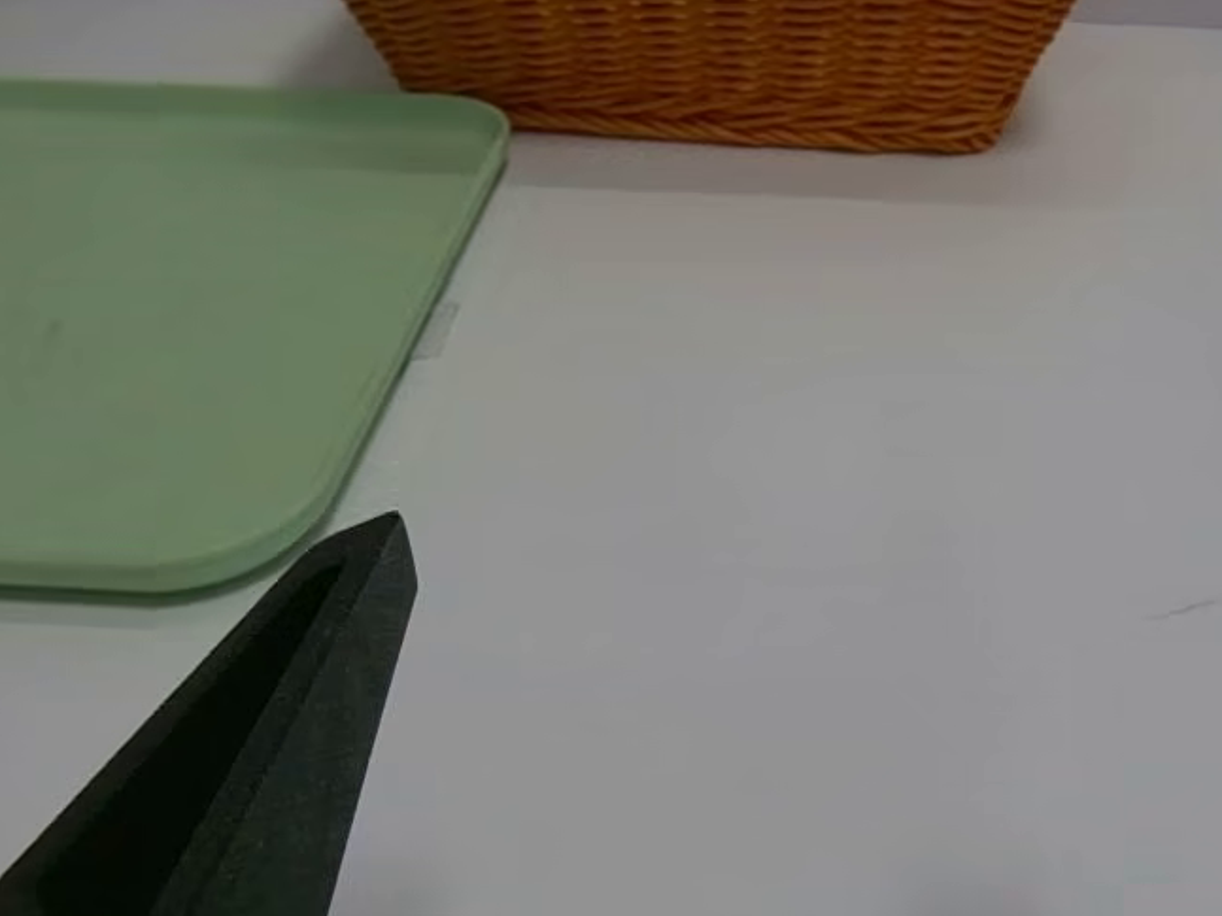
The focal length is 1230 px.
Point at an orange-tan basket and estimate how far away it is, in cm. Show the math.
Pixel: (814, 33)
Edges: (371, 34), (1052, 34)
Apparent size = 1052 - 371 = 681 px
Actual size ≈ 23.7 cm
Distance from the camera = focal length · actual size / apparent size = 1230 · 23.7 / 681 = 42.8 cm
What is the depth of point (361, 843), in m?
0.22
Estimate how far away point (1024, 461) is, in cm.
31.4
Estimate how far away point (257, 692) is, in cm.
9.3
